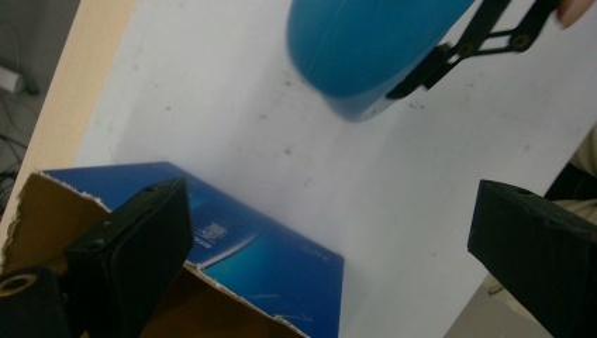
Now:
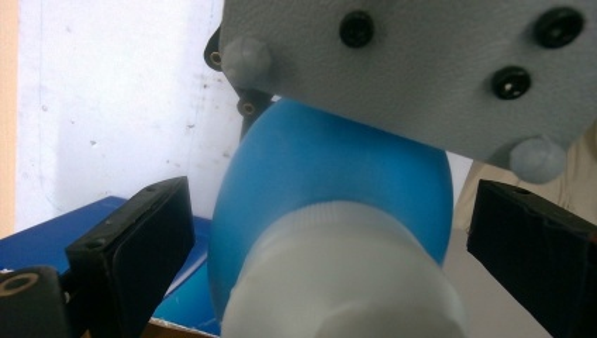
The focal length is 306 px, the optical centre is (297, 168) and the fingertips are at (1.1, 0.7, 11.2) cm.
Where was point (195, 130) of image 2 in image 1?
[266, 121]
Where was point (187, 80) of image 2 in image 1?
[273, 75]
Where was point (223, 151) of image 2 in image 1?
[286, 147]
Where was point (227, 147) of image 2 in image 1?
[291, 145]
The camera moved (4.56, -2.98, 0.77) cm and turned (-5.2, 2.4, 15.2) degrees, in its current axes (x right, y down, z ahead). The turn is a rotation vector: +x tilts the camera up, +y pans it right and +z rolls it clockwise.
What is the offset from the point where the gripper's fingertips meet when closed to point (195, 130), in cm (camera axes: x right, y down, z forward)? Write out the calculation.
Match in image 1: (266, 121)
Lens distortion: small
Without the rotation = (266, 121) rotated by (5.2, -2.4, -15.2) degrees = (237, 104)
Disparity in x = 237 - 195 = 42 px
Pixels from centre = 237 - 297 = -60 px
Depth = (focal length * move right - pixels from centre * move ahead) / disparity = (306 * 4.56 - (-60) * 0.77) / 42 = (1395.36 - (-46.2)) / 42 = 1441.56 / 42 = 34.3 cm
Right of the camera ~ -11.5 cm
Down from the camera ~ -4.4 cm
Offset = (right, down, depth) - fingertips = (-11.5, -4.4, 34.3) - (1.1, 0.7, 11.2) = (-12.6, -5.1, 23.1) cm
Would closing now pinch that exact spot? no
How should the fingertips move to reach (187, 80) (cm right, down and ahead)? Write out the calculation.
Match in image 1: (273, 75)
Lens distortion: small
Without the rotation = (273, 75) rotated by (5.2, -2.4, -15.2) degrees = (231, 55)
Disparity in x = 231 - 187 = 44 px
Pixels from centre = 231 - 297 = -66 px
Depth = (focal length * move right - pixels from centre * move ahead) / disparity = (306 * 4.56 - (-66) * 0.77) / 44 = (1395.36 - (-50.82)) / 44 = 1446.18 / 44 = 32.9 cm
Right of the camera = (x - centre x) * depth / focal length = (187 - 297) * 32.9 / 306 = -11.8 cm
Down from the camera = (y - centre y) * depth / focal length = (80 - 168) * 32.9 / 306 = -9.5 cm
Offset = (right, down, depth) - fingertips = (-11.8, -9.5, 32.9) - (1.1, 0.7, 11.2) = (-12.9, -10.2, 21.7) cm
Would closing now pinch that exact spot? no
